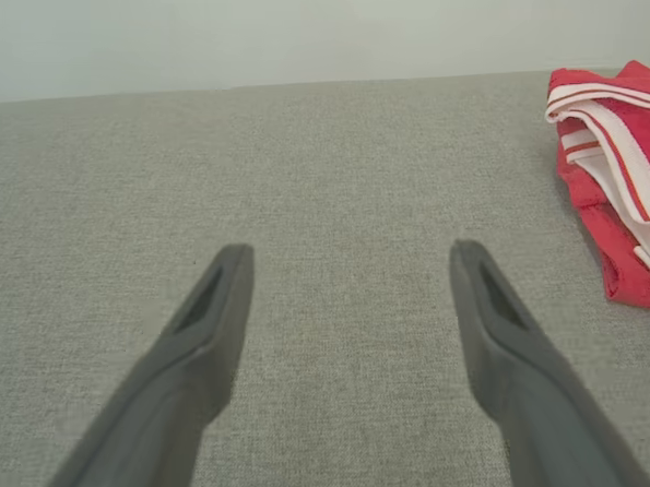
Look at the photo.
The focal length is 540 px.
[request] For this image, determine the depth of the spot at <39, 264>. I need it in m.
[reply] 0.281
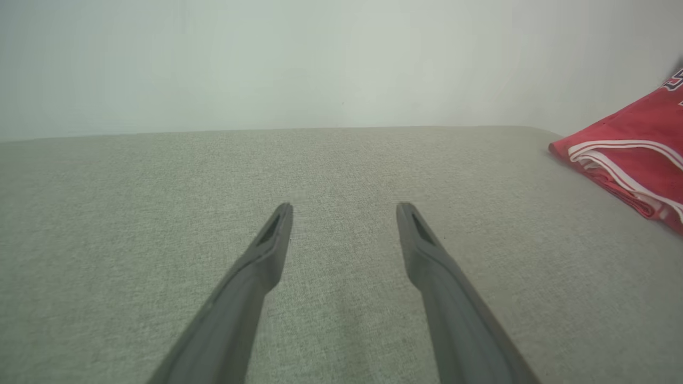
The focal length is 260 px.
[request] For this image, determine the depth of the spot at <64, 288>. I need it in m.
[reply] 0.132
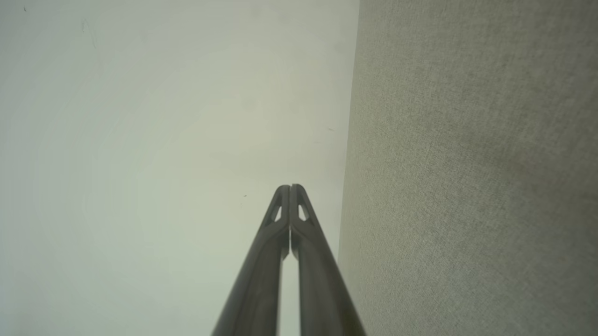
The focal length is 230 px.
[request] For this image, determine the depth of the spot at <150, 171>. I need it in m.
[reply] 0.426
